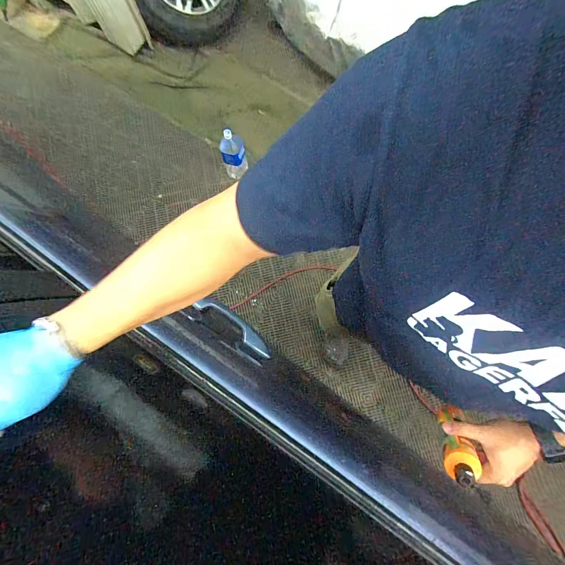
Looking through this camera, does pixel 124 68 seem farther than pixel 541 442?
Yes

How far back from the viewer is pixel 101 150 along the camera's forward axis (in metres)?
1.84

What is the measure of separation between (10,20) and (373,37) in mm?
2135

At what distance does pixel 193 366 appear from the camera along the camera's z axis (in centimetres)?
56.6

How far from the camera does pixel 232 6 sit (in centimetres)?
173.5

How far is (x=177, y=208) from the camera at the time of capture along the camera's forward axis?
168.8 cm

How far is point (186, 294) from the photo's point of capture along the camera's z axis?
1.356ft

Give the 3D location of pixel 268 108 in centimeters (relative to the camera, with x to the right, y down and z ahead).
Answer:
(-8.1, -99.0, 185.2)

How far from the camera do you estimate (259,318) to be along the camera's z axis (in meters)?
1.56

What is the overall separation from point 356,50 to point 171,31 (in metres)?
1.08

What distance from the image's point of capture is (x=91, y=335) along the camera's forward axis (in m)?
0.36

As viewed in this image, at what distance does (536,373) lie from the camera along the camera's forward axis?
281mm

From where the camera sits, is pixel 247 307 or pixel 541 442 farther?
pixel 247 307

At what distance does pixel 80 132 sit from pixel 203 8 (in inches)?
37.92

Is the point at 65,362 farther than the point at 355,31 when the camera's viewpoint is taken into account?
No

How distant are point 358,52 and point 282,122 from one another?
0.55 metres

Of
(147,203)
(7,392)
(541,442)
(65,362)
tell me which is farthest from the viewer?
(147,203)

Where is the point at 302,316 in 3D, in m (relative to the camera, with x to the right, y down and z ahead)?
(0.096, 0.161, 1.566)

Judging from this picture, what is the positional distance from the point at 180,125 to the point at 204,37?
516 mm

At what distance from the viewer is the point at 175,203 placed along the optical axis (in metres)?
1.69

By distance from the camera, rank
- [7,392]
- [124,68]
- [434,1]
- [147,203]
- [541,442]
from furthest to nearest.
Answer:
[124,68] → [147,203] → [434,1] → [541,442] → [7,392]

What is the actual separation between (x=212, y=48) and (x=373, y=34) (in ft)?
3.15

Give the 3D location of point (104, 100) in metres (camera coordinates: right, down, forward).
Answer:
(-1.038, -1.063, 1.900)
